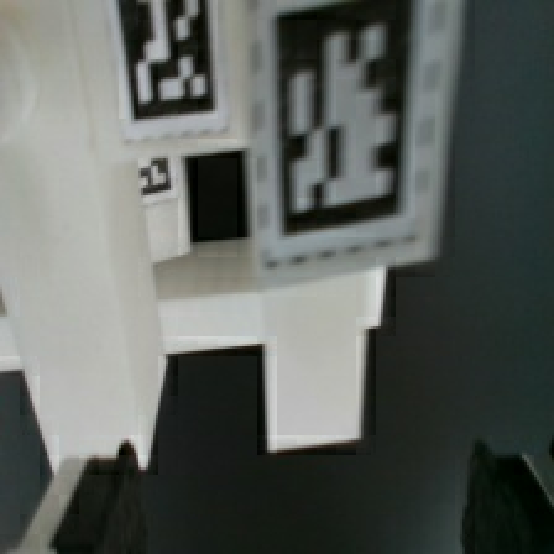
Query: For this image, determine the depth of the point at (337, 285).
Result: about 113 mm
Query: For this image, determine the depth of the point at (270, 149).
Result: about 61 mm
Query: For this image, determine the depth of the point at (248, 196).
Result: about 215 mm
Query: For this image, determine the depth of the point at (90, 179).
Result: about 100 mm
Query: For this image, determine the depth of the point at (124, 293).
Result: about 117 mm
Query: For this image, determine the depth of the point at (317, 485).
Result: about 296 mm
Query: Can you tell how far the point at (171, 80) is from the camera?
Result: about 94 mm
